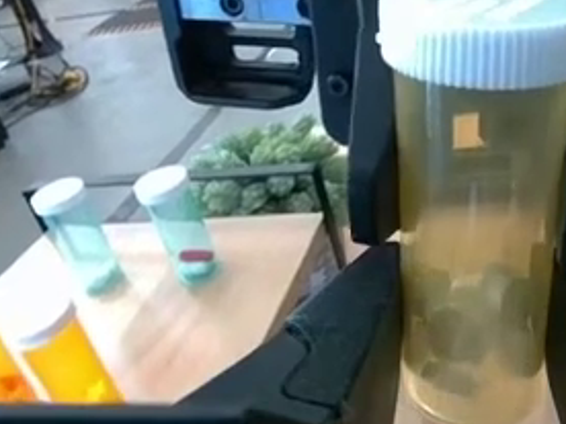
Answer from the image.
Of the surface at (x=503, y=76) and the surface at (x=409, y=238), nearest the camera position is the surface at (x=503, y=76).
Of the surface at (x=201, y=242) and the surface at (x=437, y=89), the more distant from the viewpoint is the surface at (x=201, y=242).
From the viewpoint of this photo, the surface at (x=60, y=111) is 389.1 centimetres away.
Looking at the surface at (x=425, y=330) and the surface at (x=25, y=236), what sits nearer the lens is the surface at (x=425, y=330).
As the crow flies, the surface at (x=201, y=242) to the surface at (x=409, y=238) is 29.4 centimetres.
